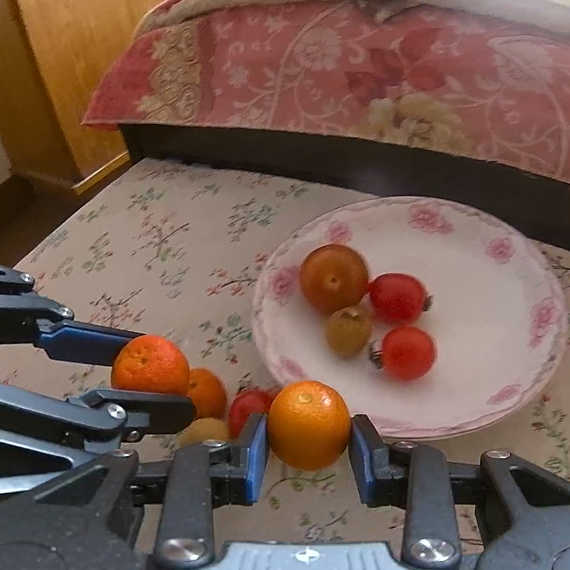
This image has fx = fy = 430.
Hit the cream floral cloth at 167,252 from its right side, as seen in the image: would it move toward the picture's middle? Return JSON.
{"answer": "no"}

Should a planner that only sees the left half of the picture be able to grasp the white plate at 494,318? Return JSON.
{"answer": "no"}

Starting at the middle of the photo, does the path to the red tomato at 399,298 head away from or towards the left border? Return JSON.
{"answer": "away from"}

